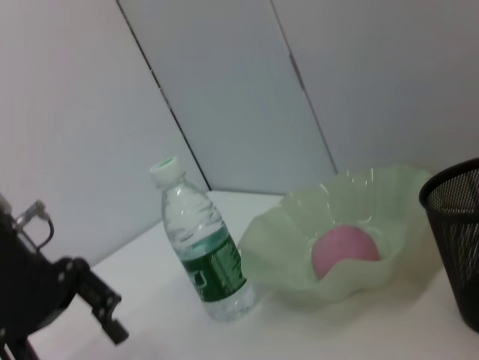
Prompt: Sanity check: how long is the bottle really?
Response: approx. 179mm

Prompt: How wide must the gripper open to fit around the bottle?
Response: approx. 58mm

Prompt: Tell which is farther away: the pen holder or the bottle.
Response: the bottle

